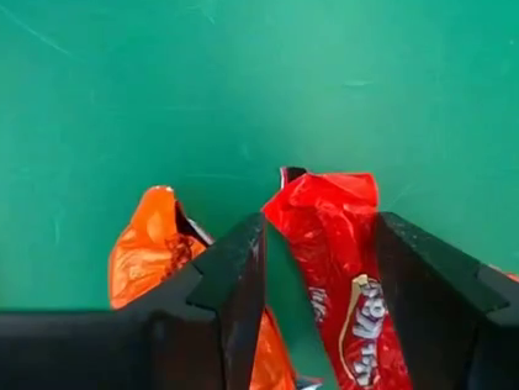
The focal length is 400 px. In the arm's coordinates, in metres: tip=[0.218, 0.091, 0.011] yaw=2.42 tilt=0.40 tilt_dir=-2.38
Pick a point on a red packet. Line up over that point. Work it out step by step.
Red packet: at (322, 211)
Spot straight below the gripper: (322, 233)
Gap right in the image ≈ 0.000 m
Gap up in the image ≈ 0.006 m
Image right, in the arm's axes = (cos(yaw), sin(yaw)) = (cos(2.42), sin(2.42)) = (-0.751, 0.661)
Image up, in the arm's axes = (-sin(yaw), cos(yaw)) = (-0.661, -0.751)
Move = gap right * image right + gap up * image up = 0.000 * (-0.751, 0.661) + 0.006 * (-0.661, -0.751) = (-0.004, -0.005) m
Target = tip + move = (0.218, 0.091) + (-0.004, -0.005) = (0.214, 0.086) m
Length of the move = sqrt((-0.004)^2 + (-0.005)^2) = 0.006 m
Lined up before the move (within 0.02 m)? 0.006 < 0.02, so yes
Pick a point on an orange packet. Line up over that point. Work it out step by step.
Orange packet: at (144, 261)
Spot straight below the gripper: (322, 233)
Gap right in the image ≈ -0.047 m
Gap up in the image ≈ -0.007 m
Image right, in the arm's axes = (cos(yaw), sin(yaw)) = (cos(2.42), sin(2.42)) = (-0.751, 0.661)
Image up, in the arm's axes = (-sin(yaw), cos(yaw)) = (-0.661, -0.751)
Move = gap right * image right + gap up * image up = -0.047 * (-0.751, 0.661) + (-0.007) * (-0.661, -0.751) = (0.040, -0.026) m
Target = tip + move = (0.218, 0.091) + (0.040, -0.026) = (0.258, 0.065) m
Length of the move = sqrt(0.040^2 + (-0.026)^2) = 0.048 m
Lined up before the move (within 0.02 m)? 0.048 >= 0.02, so no
